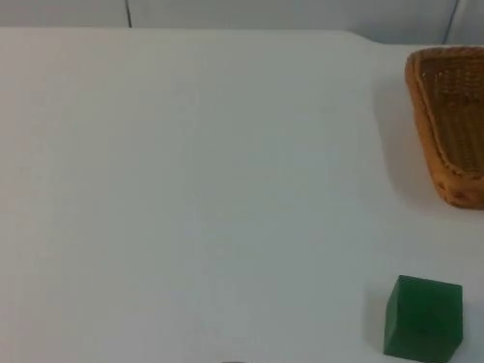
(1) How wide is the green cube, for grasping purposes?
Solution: 0.061 meters
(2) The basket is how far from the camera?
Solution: 0.515 meters
